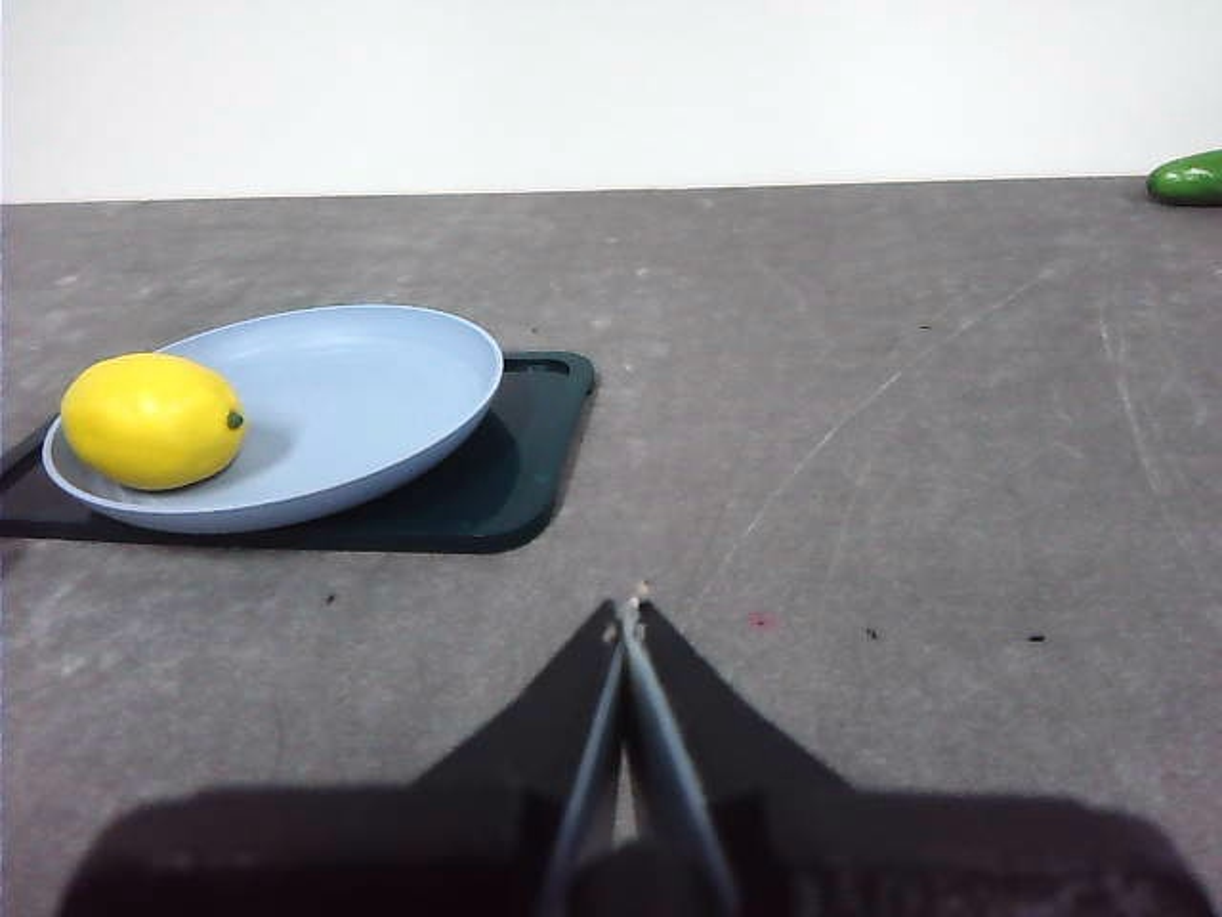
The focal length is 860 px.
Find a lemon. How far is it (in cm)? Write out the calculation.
Location: (155, 421)
Edges: (153, 354), (153, 490)
Span in pixels = 490 - 354 = 136 px
Real span ~ 5.7 cm
Depth = focal length * real span / span in pixels = 860 * 5.7 / 136 = 36.0 cm
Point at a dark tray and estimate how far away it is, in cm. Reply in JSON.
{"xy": [489, 497], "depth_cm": 36.4}
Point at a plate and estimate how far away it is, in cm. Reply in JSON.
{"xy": [358, 396], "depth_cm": 43.3}
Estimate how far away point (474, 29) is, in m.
0.695
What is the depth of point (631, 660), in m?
0.109
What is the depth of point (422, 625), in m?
0.309
